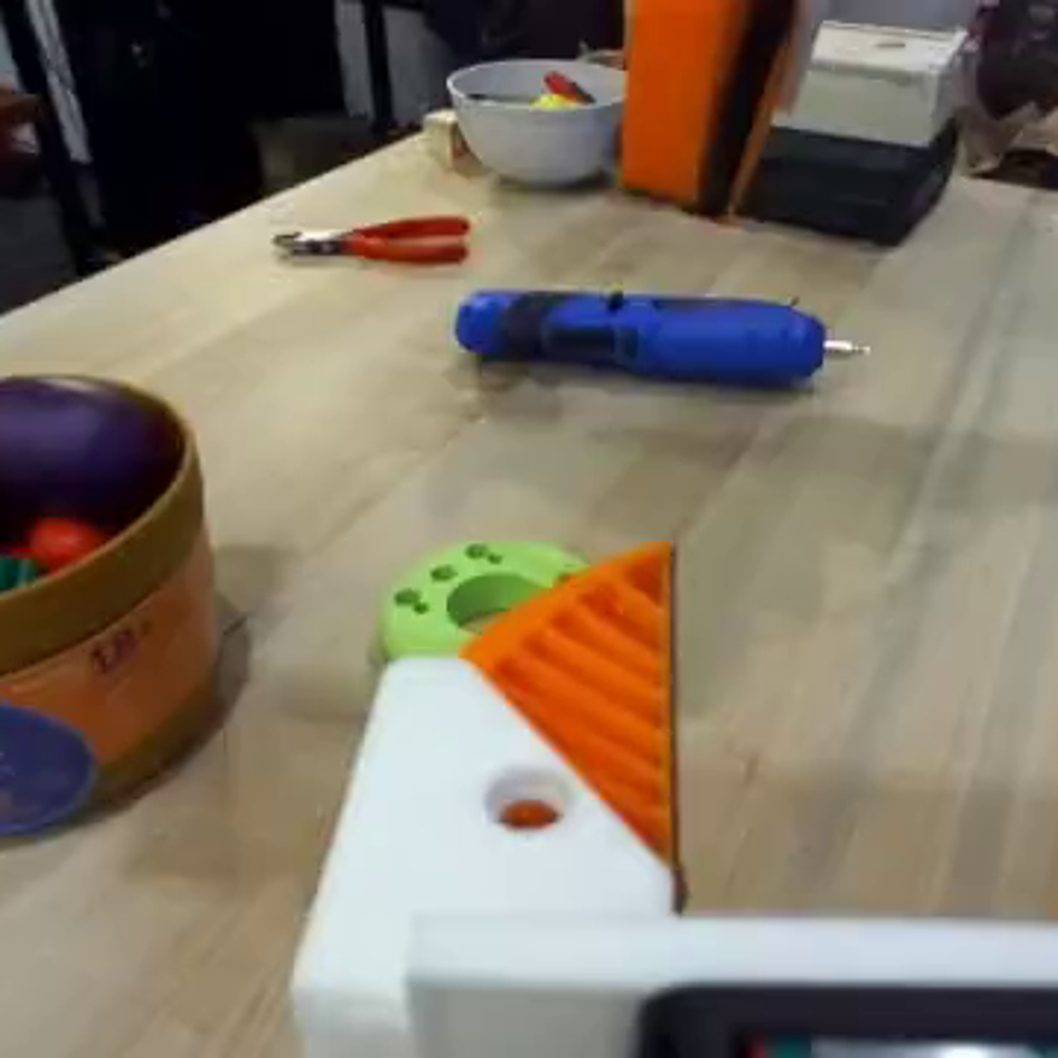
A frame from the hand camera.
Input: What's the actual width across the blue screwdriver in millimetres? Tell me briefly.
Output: Somewhere near 43 mm.
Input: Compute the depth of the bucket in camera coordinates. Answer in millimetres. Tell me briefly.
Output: It's roughly 299 mm from the lens.
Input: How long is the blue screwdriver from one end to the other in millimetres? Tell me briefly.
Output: I'd say 237 mm.
